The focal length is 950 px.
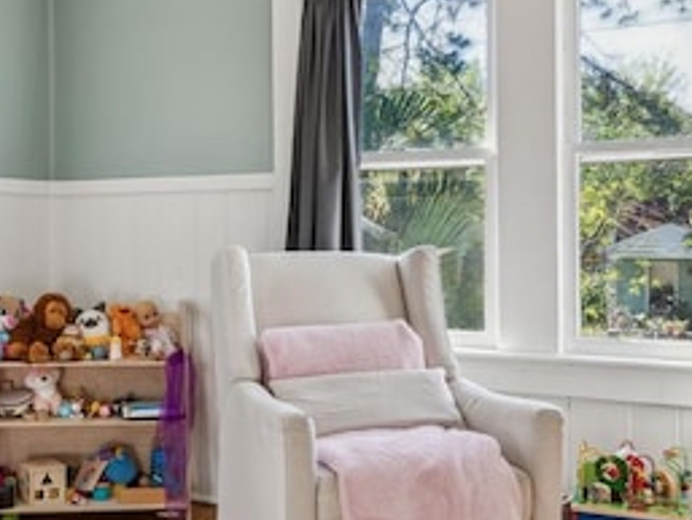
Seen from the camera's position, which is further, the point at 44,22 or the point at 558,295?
the point at 44,22

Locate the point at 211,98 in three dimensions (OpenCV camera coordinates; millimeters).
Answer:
(-556, -661, 3857)

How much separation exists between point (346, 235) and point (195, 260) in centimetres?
70

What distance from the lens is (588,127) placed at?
11.2ft

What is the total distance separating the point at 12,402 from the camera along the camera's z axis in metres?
3.54

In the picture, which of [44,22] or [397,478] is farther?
[44,22]

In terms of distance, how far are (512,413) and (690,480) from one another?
0.75 meters

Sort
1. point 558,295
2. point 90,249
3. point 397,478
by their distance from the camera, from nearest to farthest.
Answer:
point 397,478, point 558,295, point 90,249

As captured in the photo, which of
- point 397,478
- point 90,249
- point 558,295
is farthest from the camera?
point 90,249

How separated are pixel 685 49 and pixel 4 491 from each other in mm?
2820

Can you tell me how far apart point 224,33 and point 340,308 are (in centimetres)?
135

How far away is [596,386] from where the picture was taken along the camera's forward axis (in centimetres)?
330

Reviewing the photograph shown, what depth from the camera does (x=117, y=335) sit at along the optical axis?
3683 millimetres

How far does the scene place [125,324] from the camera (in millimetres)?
3703

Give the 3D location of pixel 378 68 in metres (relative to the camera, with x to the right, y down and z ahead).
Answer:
(0.11, -0.73, 3.71)

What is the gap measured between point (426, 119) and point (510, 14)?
1.52 feet

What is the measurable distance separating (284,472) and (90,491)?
1495 millimetres

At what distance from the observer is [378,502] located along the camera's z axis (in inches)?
94.7

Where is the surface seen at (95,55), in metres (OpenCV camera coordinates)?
(-1.10, -0.90, 4.07)

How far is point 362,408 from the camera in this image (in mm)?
2795

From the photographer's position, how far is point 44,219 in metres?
4.09

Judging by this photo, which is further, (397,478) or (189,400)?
(189,400)

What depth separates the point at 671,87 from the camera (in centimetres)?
334
